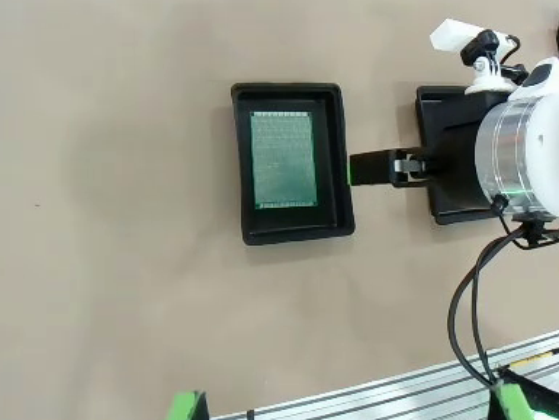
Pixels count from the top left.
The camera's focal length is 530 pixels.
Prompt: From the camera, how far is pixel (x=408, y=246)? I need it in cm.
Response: About 68.5 centimeters

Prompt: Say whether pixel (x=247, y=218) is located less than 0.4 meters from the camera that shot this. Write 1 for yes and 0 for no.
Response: 0

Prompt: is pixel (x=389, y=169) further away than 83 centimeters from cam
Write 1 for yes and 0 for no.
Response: 0

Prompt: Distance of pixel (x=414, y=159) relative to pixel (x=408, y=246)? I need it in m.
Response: About 0.285 meters

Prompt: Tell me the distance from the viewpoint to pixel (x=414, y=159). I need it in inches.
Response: About 16.6 inches

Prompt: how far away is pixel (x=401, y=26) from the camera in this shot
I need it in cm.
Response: About 70.5 centimeters

